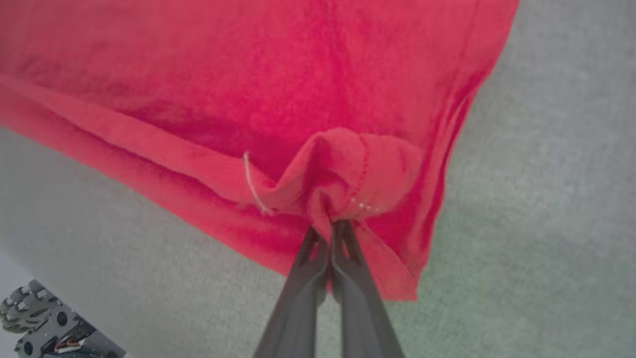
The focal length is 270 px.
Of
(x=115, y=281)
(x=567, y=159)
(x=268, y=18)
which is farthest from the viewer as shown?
(x=115, y=281)

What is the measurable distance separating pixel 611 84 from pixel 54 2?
0.355 metres

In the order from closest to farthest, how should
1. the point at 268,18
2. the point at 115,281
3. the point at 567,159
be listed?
the point at 567,159 < the point at 268,18 < the point at 115,281

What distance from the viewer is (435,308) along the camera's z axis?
127 millimetres

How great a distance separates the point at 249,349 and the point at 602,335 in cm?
17.3

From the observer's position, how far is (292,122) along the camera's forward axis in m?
0.144

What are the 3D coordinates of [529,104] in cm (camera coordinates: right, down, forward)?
(10.2, -3.6, 12.3)

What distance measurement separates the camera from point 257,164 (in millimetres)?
148

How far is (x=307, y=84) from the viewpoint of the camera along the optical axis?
141 mm

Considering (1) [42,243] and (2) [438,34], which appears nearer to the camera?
(2) [438,34]

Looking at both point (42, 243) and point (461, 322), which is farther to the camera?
point (42, 243)

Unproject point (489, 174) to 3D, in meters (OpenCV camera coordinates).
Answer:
(0.082, -0.002, 0.124)

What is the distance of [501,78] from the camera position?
4.99 inches

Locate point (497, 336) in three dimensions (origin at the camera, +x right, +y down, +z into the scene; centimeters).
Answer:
(8.4, 7.3, 12.0)

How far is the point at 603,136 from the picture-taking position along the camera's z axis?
11.6 centimetres

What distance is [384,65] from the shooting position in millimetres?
127

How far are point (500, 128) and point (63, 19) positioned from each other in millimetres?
294

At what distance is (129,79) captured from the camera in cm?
16.8

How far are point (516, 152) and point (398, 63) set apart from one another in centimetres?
7.0

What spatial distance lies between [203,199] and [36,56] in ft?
0.585

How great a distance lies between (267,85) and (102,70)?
12.1 centimetres

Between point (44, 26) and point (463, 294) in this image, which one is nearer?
point (463, 294)

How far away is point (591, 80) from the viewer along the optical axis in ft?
0.391
